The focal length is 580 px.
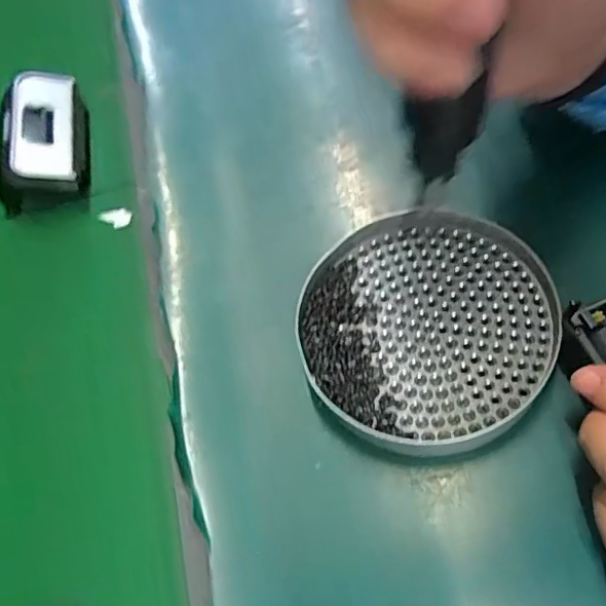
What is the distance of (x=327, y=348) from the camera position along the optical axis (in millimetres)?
256

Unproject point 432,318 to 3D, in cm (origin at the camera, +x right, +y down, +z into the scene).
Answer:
(6.2, 0.9, 25.9)

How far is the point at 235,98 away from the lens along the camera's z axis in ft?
1.221

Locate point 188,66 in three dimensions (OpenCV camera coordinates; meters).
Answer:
(-0.058, -0.133, 0.381)

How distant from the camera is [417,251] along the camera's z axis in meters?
0.279

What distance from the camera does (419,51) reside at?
17.9 centimetres

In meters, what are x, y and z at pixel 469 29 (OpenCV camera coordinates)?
(0.051, -0.078, 0.172)

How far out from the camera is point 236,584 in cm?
22.5

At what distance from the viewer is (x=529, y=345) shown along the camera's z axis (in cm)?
24.1

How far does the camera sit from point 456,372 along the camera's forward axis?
242 millimetres

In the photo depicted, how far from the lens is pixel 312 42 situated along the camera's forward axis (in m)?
0.386

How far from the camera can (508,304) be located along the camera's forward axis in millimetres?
254
